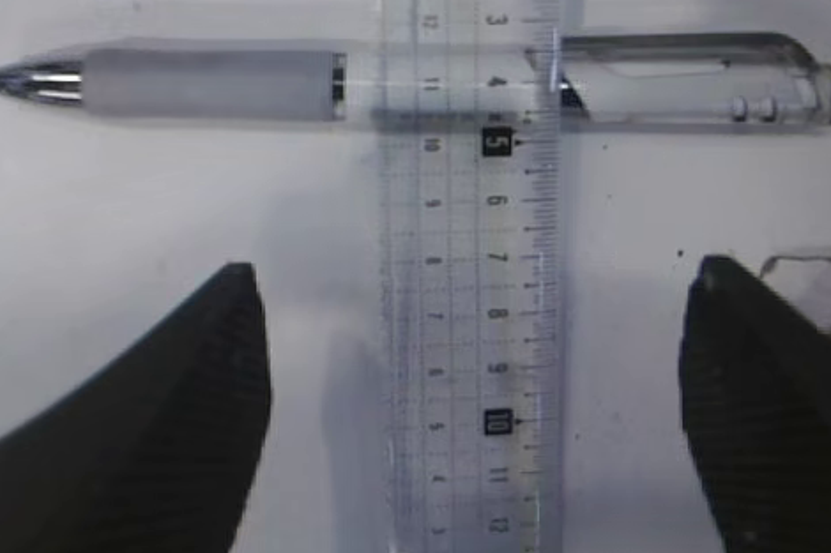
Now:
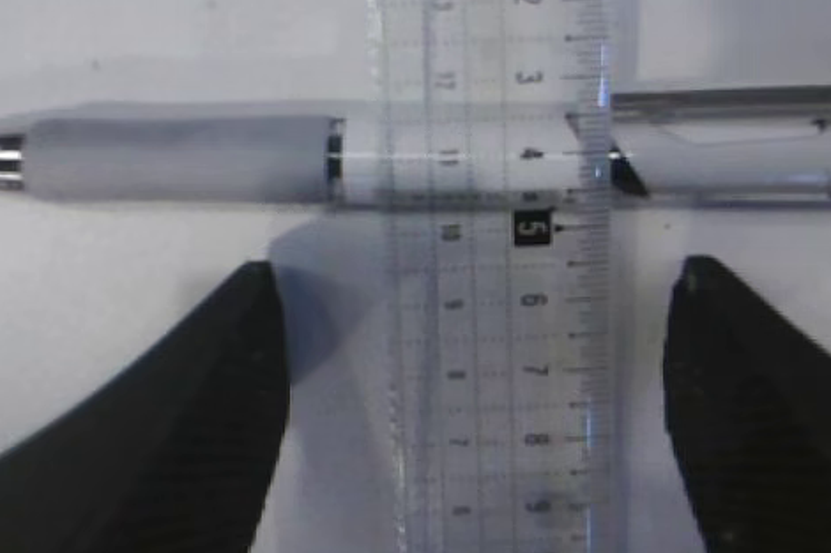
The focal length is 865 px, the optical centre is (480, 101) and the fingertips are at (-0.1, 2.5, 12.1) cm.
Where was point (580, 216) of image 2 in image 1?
[535, 133]
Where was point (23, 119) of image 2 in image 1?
[76, 49]
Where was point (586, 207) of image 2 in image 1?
[539, 126]
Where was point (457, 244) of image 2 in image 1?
[436, 154]
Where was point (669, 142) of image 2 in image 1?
[608, 76]
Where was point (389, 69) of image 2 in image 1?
[385, 12]
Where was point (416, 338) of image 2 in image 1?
[402, 230]
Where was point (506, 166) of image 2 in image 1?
[477, 92]
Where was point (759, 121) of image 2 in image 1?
[679, 59]
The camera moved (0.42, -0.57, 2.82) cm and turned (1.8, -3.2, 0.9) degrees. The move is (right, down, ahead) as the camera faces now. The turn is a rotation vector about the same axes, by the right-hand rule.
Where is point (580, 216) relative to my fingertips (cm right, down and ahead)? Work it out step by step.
In image 1: (535, 133)
Lens distortion: small
Without the rotation = (535, 133) rotated by (-1.8, 3.2, -0.9) degrees = (585, 159)
Parallax in y = 159 − 216 = -57 px
Pixels from centre = 159 − 101 = 58 px
Depth = (focal length × move down − pixels from centre × move ahead) / parallax = (865 × (-0.57) − 58 × 2.82) / (-57) = (-493.05 − 163.56) / (-57) = -656.61 / (-57) = 11.5 cm
Right of the camera = (x − centre x) × depth / focal length = (580 − 480) × 11.5 / 865 = 1.3 cm
Down from the camera = (y − centre y) × depth / focal length = (216 − 101) × 11.5 / 865 = 1.5 cm
From the fingertips = (right, down, depth) − fingertips = (1.3, 1.5, 11.5) − (-0.1, 2.5, 12.1) = (1.4, -1.0, -0.6) cm
If I closed now, would that point be between the fingertips? maybe
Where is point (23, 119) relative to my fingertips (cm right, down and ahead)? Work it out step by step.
In image 1: (76, 49)
Lens distortion: small
Without the rotation = (76, 49) rotated by (-1.8, 3.2, -0.9) degrees = (133, 83)
Parallax in x = 133 − 23 = 110 px
Pixels from centre = 133 − 480 = -347 px
Depth = (focal length × move right − pixels from centre × move ahead) / parallax = (865 × 0.42 − (-347) × 2.82) / 110 = (363.3 − (-978.54)) / 110 = 1341.84 / 110 = 12.2 cm
Right of the camera = (x − centre x) × depth / focal length = (23 − 480) × 12.2 / 865 = -6.4 cm
Down from the camera = (y − centre y) × depth / focal length = (119 − 101) × 12.2 / 865 = 0.3 cm
From the fingertips = (right, down, depth) − fingertips = (-6.4, 0.3, 12.2) − (-0.1, 2.5, 12.1) = (-6.3, -2.2, 0.1) cm
If I closed now, would that point be between the fingertips? no
